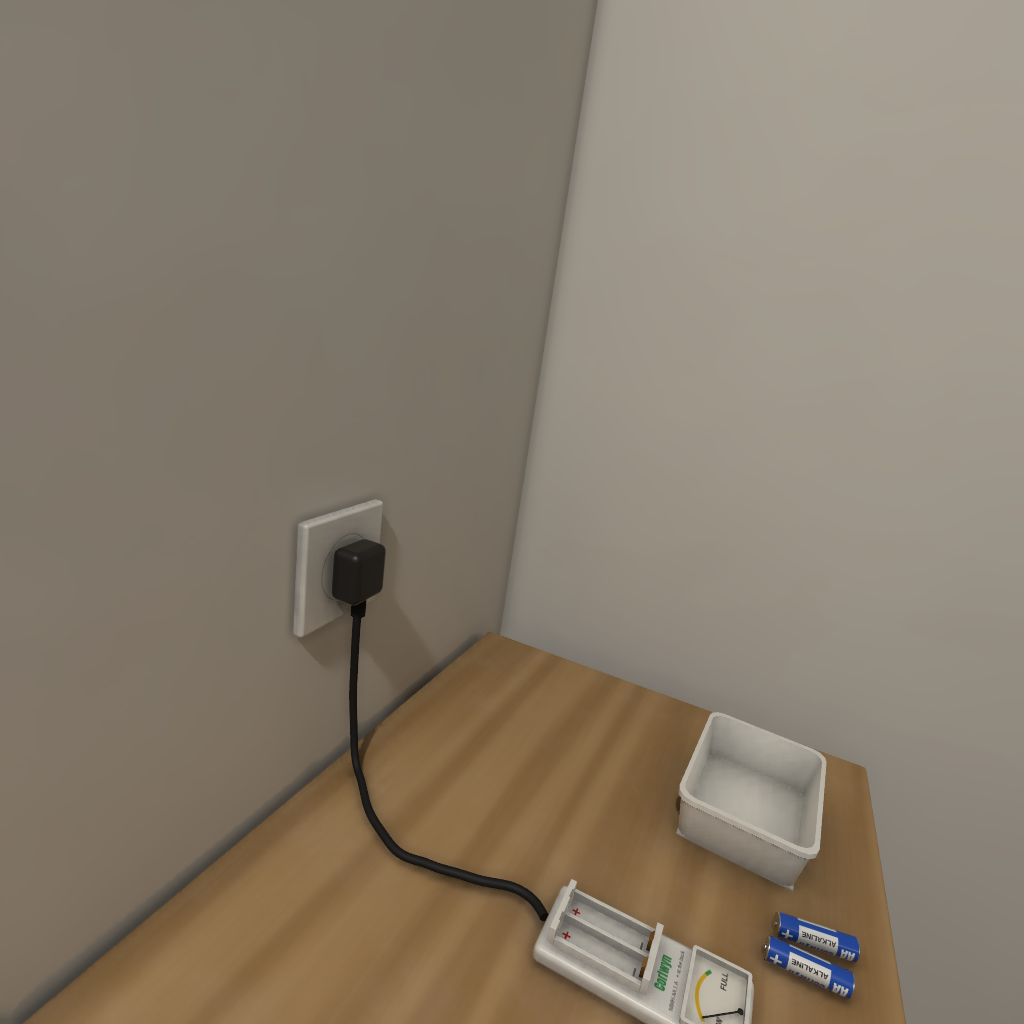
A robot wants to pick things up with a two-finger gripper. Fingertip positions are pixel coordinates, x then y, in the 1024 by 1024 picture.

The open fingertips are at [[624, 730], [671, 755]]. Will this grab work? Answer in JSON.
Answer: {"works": false, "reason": "misses"}

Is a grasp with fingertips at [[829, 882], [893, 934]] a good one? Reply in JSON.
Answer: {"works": false, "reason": "misses"}

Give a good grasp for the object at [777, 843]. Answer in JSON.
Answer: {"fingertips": [[786, 819], [827, 837]]}

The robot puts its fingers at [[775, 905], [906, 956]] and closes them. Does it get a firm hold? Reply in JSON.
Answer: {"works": false, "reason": "misses"}

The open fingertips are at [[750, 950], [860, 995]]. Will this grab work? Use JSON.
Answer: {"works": true}

